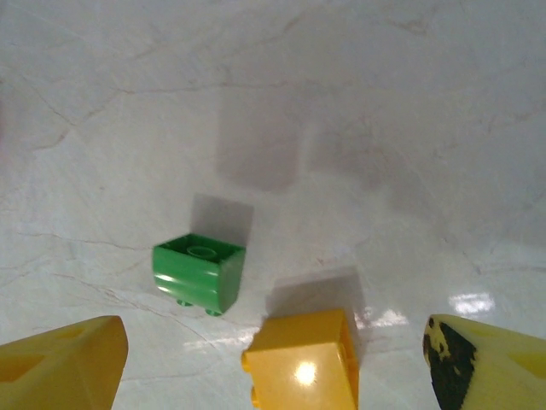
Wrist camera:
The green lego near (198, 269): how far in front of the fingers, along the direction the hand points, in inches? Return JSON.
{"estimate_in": 1.7}
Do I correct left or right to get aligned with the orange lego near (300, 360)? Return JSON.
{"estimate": "right"}
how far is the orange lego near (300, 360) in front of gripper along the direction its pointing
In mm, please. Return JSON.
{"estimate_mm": 23}
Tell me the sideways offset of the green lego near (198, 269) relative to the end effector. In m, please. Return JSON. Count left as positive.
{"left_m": 0.030}
